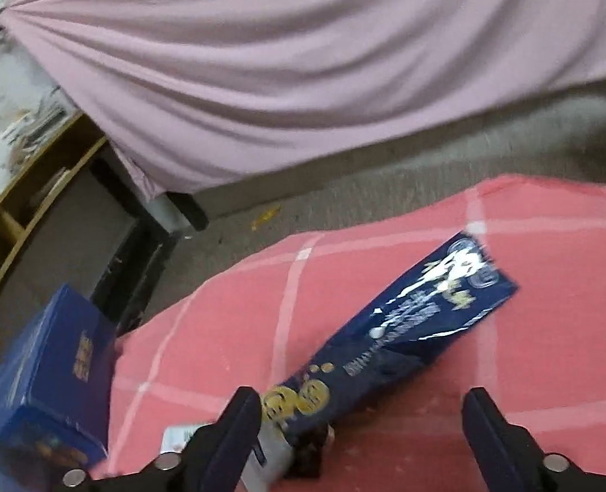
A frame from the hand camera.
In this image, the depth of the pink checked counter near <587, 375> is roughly 9.1 cm.
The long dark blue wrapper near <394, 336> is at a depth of 13.7 cm.
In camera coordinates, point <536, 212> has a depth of 15.4 cm.
